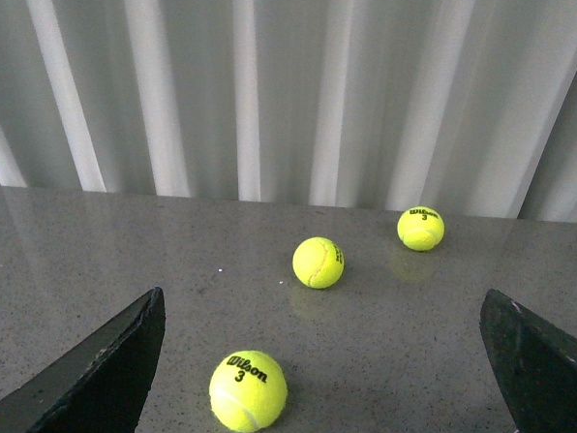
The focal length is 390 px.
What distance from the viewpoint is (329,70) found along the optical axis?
0.590 m

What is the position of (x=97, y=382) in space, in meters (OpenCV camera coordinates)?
(-0.035, 0.030, 0.069)

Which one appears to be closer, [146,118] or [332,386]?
[332,386]

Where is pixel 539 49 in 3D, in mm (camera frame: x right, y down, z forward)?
(364, -241, 563)

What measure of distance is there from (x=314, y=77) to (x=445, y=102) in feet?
0.678

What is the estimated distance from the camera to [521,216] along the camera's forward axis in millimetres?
717

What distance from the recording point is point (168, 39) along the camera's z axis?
0.567 meters

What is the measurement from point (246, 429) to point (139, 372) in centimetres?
26.6

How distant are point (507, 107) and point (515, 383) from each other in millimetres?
640

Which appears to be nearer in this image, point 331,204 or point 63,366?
point 63,366

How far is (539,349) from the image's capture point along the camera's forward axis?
7.9cm

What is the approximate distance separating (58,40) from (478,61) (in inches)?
24.49

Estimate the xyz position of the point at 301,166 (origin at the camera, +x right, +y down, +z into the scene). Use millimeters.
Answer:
(23, -88, 684)

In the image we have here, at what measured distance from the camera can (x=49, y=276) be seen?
0.497m

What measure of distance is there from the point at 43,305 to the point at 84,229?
17.6 cm

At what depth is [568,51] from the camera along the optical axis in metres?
0.551

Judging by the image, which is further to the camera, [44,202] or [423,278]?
[44,202]

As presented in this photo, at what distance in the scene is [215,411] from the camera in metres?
0.314

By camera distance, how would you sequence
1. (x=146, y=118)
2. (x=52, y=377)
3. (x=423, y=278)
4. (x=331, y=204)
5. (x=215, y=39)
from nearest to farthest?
(x=52, y=377)
(x=423, y=278)
(x=215, y=39)
(x=146, y=118)
(x=331, y=204)

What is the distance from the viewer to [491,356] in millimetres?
95

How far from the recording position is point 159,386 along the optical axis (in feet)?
1.201

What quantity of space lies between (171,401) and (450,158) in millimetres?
558

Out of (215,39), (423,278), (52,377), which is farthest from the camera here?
(215,39)
